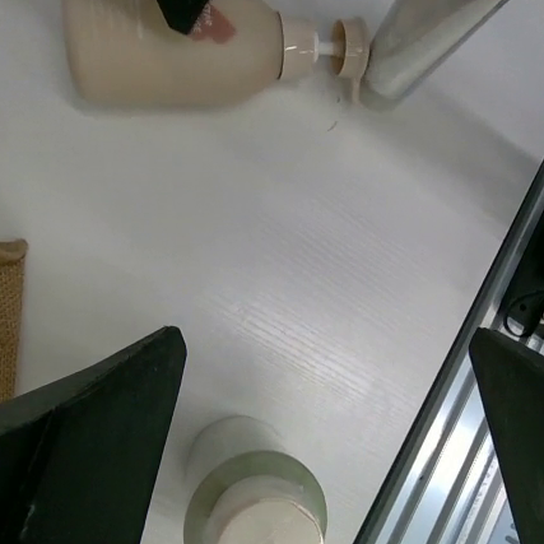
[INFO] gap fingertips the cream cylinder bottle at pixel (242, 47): 268 millimeters
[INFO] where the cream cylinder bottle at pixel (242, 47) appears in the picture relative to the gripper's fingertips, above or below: above
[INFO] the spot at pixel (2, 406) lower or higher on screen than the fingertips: lower
